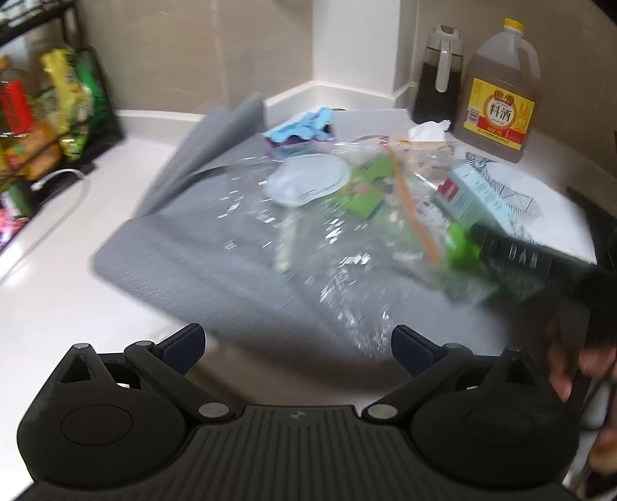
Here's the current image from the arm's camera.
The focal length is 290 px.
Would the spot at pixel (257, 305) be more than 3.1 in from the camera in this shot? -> yes
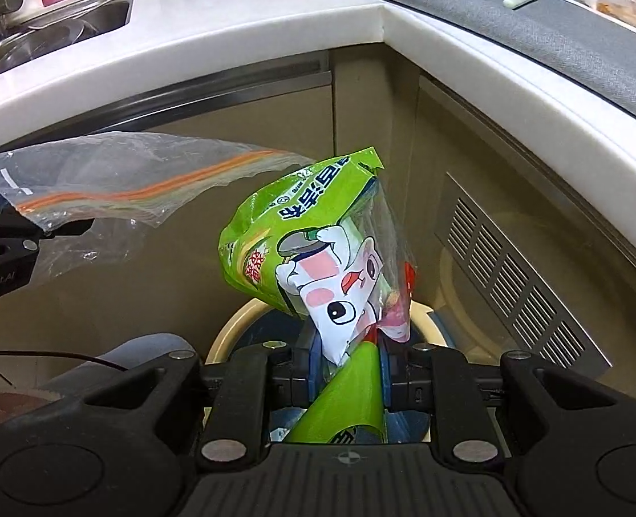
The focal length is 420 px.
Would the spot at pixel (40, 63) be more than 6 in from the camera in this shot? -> yes
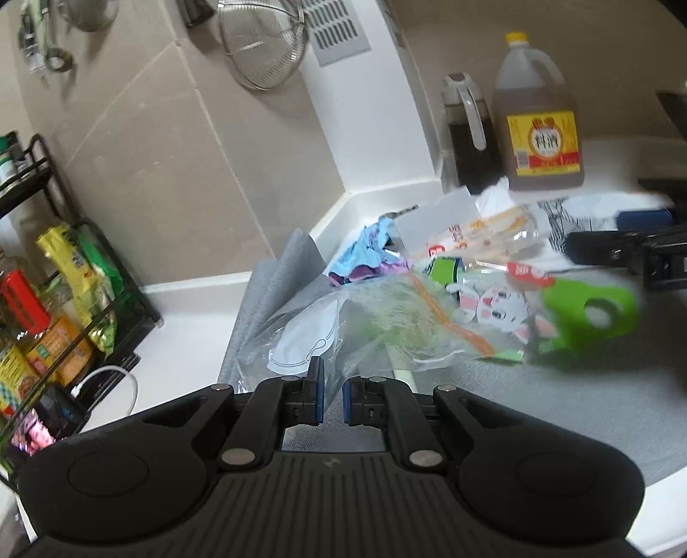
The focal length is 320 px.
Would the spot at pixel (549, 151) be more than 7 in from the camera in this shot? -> yes
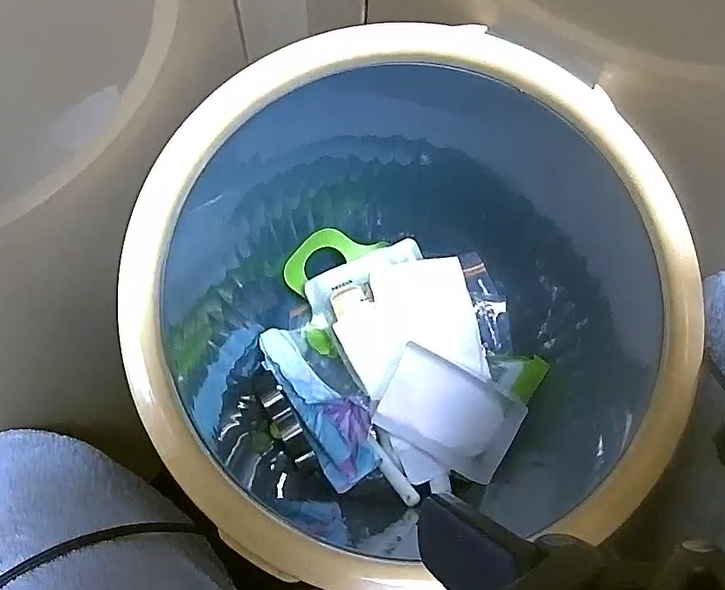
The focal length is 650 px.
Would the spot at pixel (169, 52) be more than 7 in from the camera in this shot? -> yes
